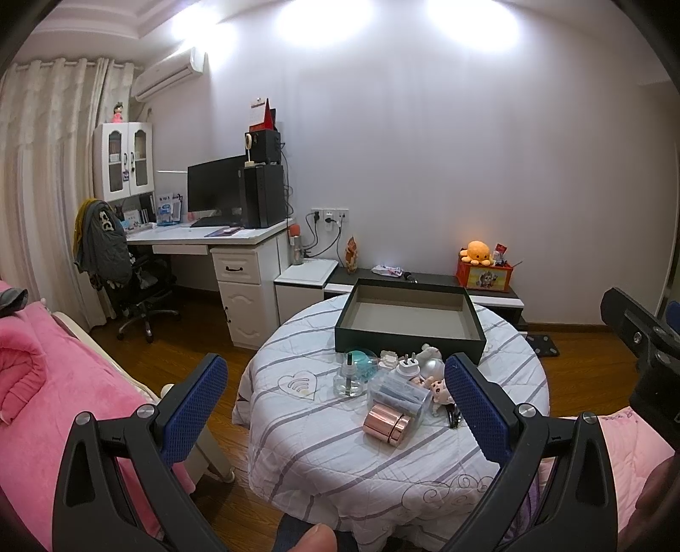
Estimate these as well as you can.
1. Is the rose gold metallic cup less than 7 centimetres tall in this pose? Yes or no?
yes
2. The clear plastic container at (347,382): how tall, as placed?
roughly 5.5 centimetres
